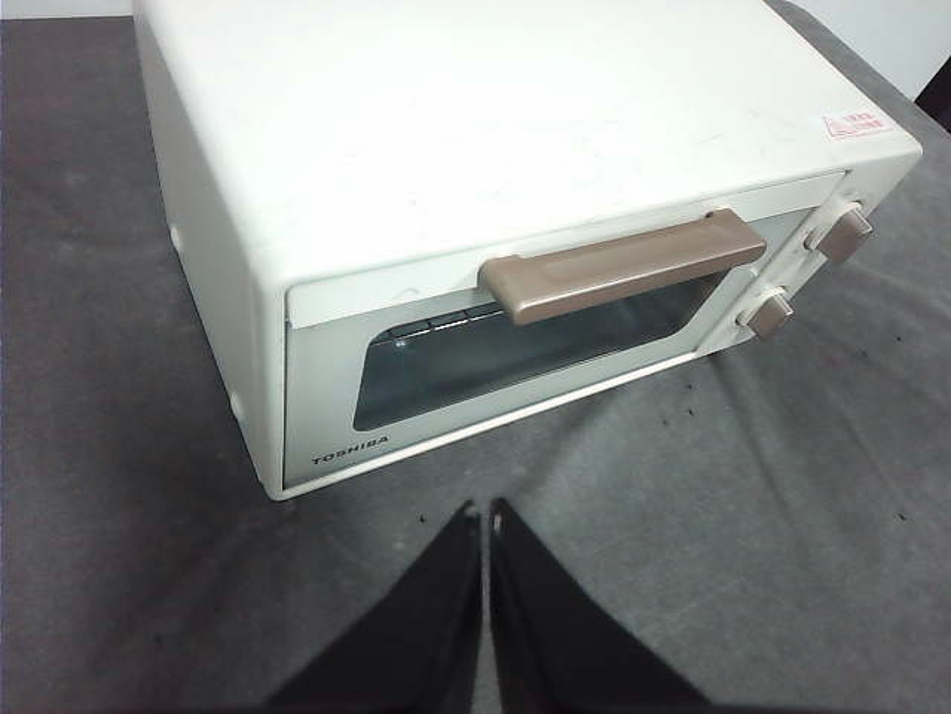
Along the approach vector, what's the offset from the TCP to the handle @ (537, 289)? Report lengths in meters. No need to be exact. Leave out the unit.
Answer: 0.13
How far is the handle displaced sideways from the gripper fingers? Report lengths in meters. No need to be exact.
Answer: right by 0.02
